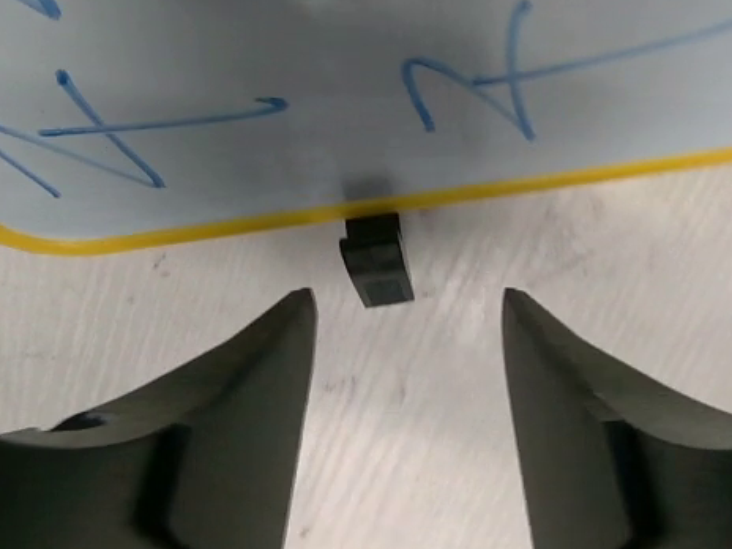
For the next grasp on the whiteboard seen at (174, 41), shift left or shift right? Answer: I'm going with left.
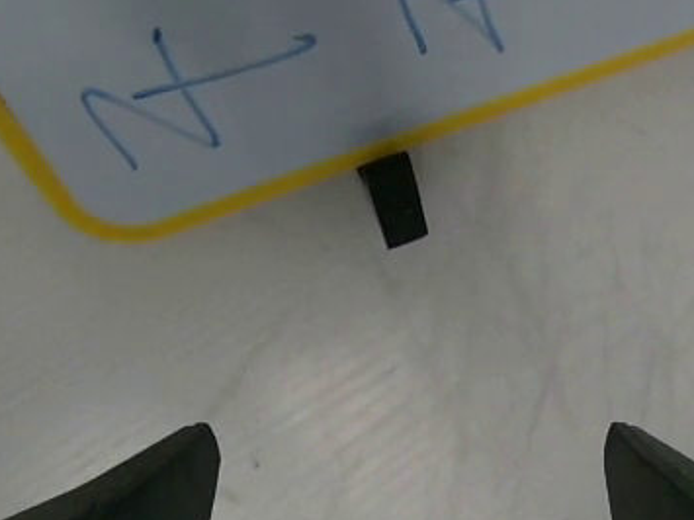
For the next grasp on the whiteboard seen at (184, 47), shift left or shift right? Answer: I'm going with left.
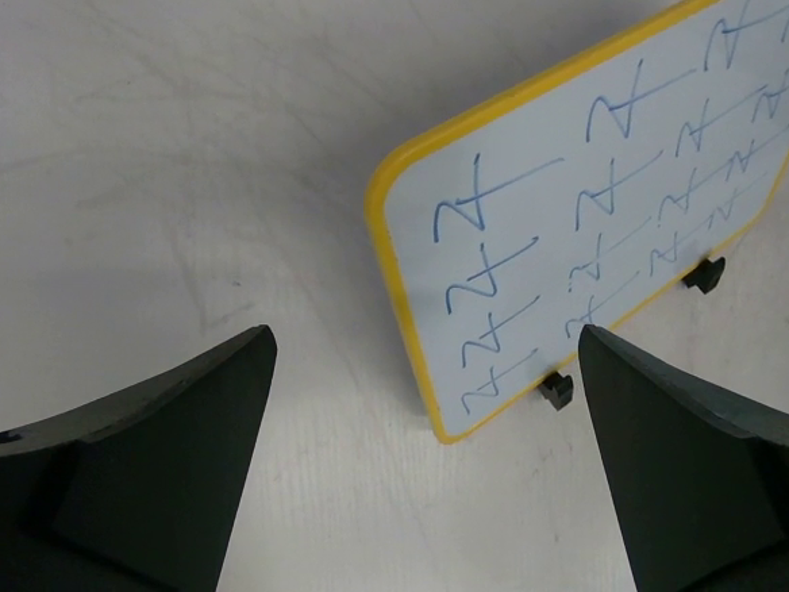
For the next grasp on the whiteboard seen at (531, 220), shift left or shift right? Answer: I'm going with right.
